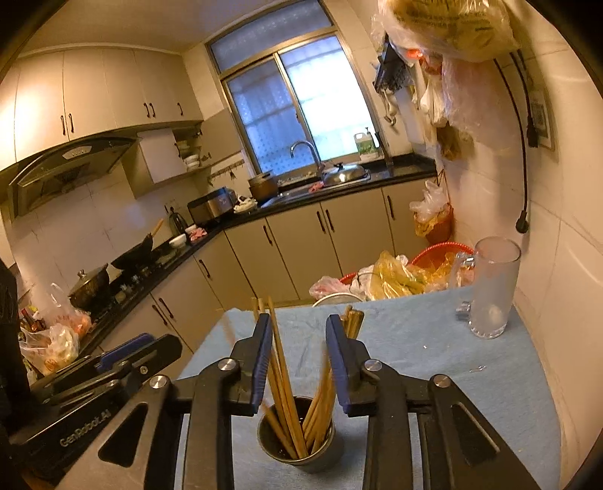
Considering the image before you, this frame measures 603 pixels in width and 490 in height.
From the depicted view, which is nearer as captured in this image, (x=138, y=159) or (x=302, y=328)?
(x=302, y=328)

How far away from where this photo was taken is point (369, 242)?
134.9 centimetres

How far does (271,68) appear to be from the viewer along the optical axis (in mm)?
1477

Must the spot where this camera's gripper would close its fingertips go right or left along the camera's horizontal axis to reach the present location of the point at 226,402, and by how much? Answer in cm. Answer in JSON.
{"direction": "left", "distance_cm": 2.4}

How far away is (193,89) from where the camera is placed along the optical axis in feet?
5.086

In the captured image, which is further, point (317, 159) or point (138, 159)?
point (317, 159)

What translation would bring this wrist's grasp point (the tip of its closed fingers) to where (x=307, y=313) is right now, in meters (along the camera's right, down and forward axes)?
(0.022, 0.084, 0.388)

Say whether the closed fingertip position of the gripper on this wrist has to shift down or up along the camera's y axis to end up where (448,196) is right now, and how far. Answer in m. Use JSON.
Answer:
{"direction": "up", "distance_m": 0.350}

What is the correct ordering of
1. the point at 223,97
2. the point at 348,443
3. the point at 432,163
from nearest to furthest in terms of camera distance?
1. the point at 348,443
2. the point at 432,163
3. the point at 223,97

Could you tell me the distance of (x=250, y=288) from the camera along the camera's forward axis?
70.36 inches

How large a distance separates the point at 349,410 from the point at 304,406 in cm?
19.3

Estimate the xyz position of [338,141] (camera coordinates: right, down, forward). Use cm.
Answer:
(33.9, -96.6, 168.9)

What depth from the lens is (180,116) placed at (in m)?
1.424

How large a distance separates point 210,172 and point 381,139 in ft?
4.985

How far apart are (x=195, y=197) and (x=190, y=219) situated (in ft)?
0.870

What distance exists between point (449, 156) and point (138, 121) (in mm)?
1754

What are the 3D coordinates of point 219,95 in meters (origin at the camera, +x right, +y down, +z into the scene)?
(-0.684, -1.451, 1.569)

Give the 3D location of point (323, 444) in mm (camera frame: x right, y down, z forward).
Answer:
(26, 177, 169)

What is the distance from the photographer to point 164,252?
1.431m

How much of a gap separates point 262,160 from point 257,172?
123 millimetres

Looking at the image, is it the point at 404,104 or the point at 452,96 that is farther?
the point at 404,104

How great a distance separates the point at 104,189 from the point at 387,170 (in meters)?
1.963

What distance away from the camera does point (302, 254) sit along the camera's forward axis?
1.518 m

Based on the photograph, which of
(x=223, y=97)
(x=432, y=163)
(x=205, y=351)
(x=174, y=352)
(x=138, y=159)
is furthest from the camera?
(x=223, y=97)

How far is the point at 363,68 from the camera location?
123.3 centimetres

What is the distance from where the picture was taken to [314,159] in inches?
69.17

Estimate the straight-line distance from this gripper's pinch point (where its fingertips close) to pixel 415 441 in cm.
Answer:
25.1
